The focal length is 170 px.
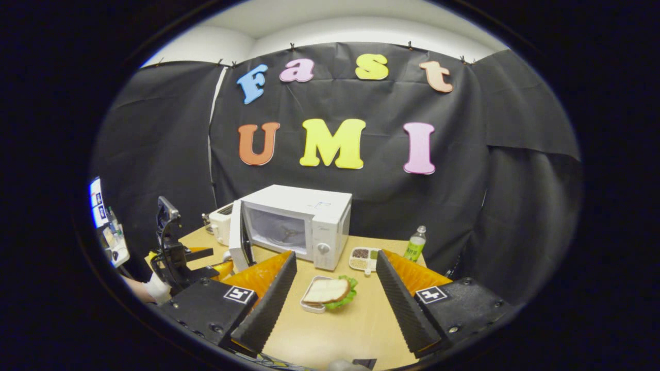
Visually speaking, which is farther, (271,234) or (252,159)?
(252,159)

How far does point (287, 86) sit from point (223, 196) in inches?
41.84

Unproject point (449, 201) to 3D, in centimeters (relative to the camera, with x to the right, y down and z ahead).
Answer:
(65.3, 7.5, 74.4)

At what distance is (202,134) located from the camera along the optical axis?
0.876 m

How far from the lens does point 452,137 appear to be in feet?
2.193

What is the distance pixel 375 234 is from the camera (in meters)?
0.915

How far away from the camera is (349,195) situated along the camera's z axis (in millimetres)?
749

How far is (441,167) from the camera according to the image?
726 millimetres

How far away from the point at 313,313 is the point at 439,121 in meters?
1.089

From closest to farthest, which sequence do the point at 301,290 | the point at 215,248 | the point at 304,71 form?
the point at 301,290, the point at 215,248, the point at 304,71

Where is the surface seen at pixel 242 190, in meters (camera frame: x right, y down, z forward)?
(-0.661, 0.005, 1.082)

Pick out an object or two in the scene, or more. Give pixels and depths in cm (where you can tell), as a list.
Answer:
- open door [236,242]
- sandwich [327,293]: 36.5 cm

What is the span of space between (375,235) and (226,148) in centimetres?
127.0

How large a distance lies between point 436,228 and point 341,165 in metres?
0.702

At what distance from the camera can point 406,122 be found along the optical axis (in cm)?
74.7

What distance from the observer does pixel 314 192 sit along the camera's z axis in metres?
0.764

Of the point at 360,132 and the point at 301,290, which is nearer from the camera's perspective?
the point at 301,290

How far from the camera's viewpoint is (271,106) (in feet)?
2.908
